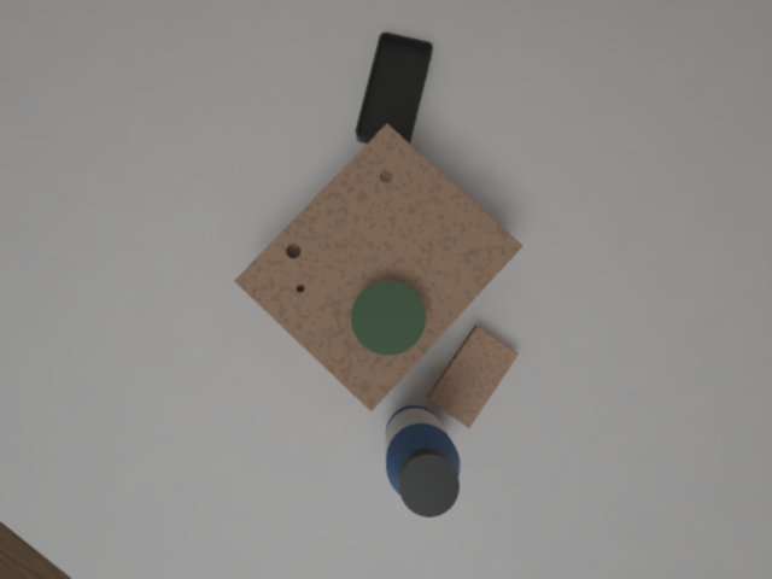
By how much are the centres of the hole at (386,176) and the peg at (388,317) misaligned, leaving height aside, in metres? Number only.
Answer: 0.09
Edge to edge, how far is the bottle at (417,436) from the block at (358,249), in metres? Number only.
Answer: 0.02
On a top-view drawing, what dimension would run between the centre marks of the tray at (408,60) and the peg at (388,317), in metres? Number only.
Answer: 0.18
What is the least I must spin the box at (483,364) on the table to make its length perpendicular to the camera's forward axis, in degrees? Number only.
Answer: 55
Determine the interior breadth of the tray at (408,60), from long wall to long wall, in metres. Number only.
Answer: 0.04
